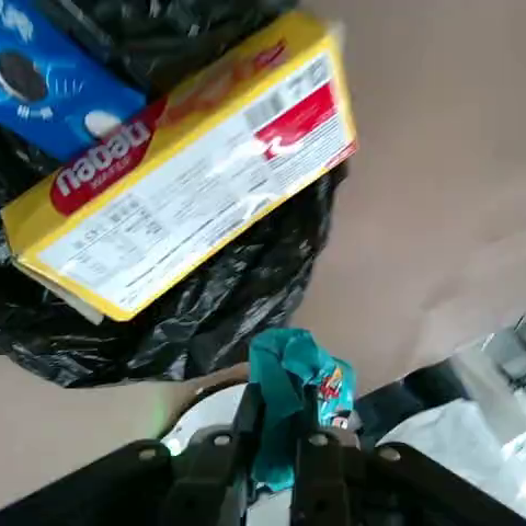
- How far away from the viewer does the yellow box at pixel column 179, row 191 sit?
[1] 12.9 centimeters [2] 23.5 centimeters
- [2] 23.5 centimeters
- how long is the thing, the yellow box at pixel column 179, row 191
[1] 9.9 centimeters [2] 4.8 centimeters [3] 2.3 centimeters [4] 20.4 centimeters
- [4] 20.4 centimeters
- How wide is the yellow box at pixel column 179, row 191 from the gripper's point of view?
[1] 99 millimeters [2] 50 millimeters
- [1] 99 millimeters
